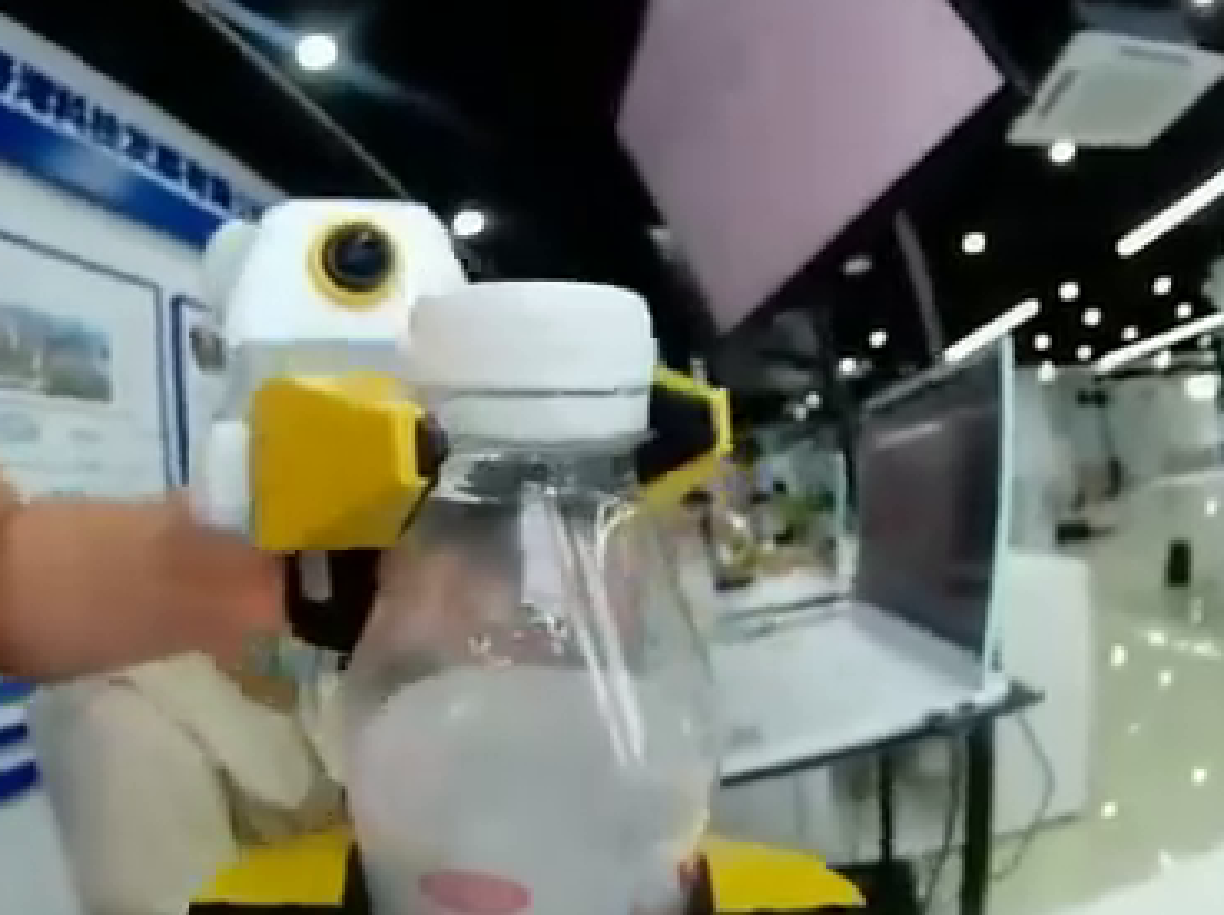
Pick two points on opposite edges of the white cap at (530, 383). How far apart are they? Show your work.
Physical span ≈ 1.9 cm
Opposite edges: (530, 283), (530, 449)
Span in the image = 449 - 283 = 166 px
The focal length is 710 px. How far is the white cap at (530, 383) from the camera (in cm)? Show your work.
Depth = focal length × physical span / span in the image = 710 × 1.9 / 166 = 8.1 cm
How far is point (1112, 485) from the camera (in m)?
3.652
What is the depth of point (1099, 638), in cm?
296.6
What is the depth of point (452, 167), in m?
2.971
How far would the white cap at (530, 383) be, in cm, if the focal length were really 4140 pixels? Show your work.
Depth = focal length × physical span / span in the image = 4140 × 1.9 / 166 = 47.4 cm
